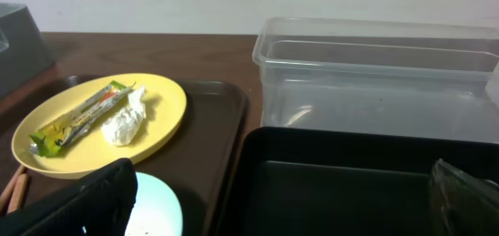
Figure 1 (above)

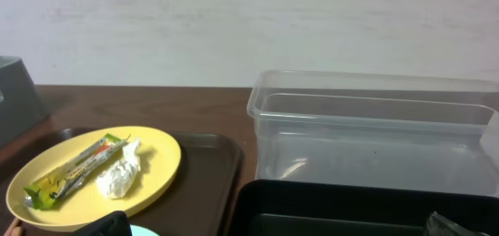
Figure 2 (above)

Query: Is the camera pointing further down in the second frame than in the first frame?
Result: no
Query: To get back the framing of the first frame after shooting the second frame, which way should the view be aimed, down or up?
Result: down
